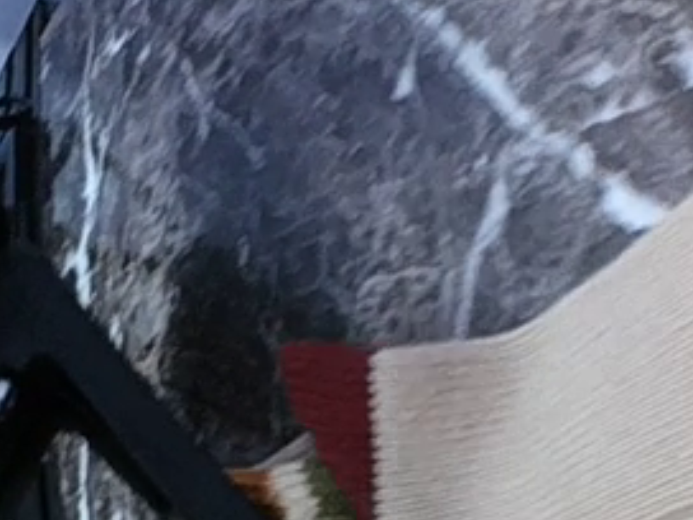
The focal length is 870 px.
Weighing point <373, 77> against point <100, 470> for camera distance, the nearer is point <373, 77>.
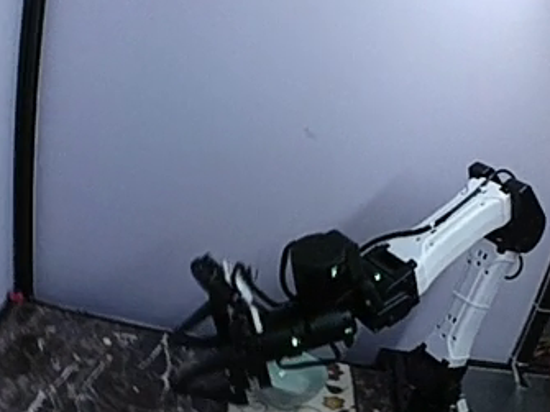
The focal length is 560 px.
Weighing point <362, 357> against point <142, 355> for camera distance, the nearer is point <142, 355>.
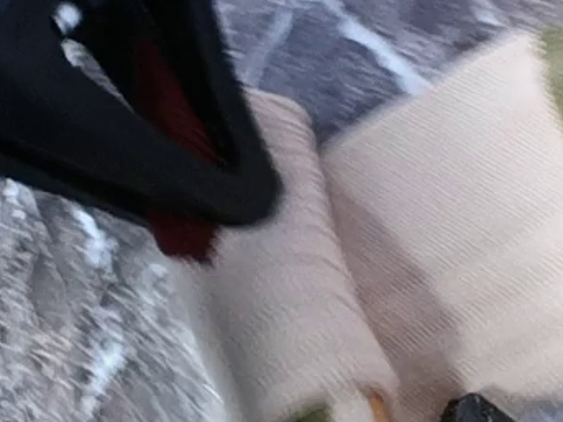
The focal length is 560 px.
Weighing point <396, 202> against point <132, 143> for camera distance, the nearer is point <132, 143>.
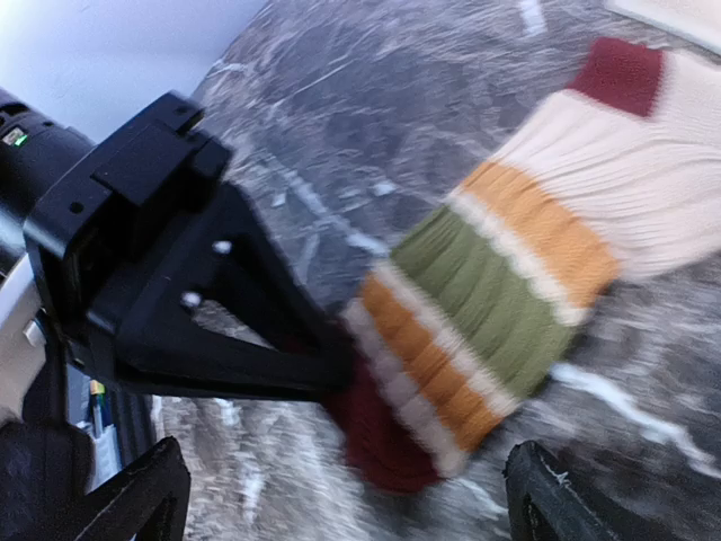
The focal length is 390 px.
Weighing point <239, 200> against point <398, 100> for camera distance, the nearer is point <239, 200>.
